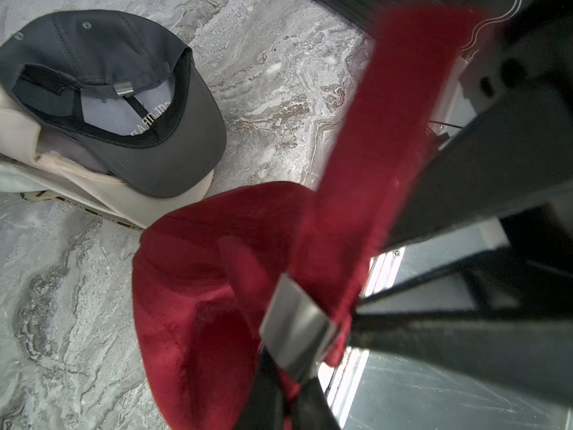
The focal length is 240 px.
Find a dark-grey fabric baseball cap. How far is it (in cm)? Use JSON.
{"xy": [99, 72], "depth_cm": 31.5}
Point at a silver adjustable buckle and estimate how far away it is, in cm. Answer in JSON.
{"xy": [297, 330], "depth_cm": 7.3}
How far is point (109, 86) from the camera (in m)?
0.326
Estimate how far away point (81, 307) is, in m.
0.339
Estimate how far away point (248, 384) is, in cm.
12.2
